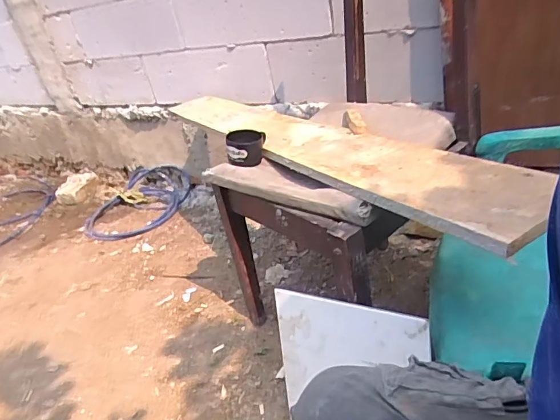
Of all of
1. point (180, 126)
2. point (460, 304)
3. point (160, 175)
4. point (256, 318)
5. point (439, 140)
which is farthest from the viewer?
point (160, 175)

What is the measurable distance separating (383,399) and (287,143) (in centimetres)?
59.4

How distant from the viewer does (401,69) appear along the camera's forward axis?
119.8 centimetres

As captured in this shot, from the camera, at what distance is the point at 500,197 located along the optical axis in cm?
57.2

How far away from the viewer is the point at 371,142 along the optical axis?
85.2 centimetres

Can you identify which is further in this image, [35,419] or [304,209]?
[35,419]

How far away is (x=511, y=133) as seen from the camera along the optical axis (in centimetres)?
83.0

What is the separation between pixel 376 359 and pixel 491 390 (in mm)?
256

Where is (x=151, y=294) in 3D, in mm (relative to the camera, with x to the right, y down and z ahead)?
(-384, 252, 1363)

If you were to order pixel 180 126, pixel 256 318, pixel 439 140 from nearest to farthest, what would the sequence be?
pixel 439 140, pixel 256 318, pixel 180 126

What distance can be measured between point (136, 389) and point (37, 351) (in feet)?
1.17

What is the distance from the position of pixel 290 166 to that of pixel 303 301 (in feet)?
0.85

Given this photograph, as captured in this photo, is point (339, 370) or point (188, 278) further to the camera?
point (188, 278)

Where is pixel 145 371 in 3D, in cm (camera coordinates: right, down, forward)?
(-32.7, 39.3, 110.7)

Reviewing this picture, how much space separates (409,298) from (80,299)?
0.97 meters

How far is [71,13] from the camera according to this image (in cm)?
156.3

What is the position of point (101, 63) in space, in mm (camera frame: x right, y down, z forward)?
(-644, -531, 1649)

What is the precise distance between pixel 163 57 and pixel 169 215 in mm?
578

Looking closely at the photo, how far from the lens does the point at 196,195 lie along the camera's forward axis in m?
1.81

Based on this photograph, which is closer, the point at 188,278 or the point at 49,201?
the point at 188,278

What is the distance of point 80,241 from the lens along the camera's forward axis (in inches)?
66.30

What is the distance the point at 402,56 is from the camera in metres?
1.16

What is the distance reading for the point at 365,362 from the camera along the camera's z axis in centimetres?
74.5
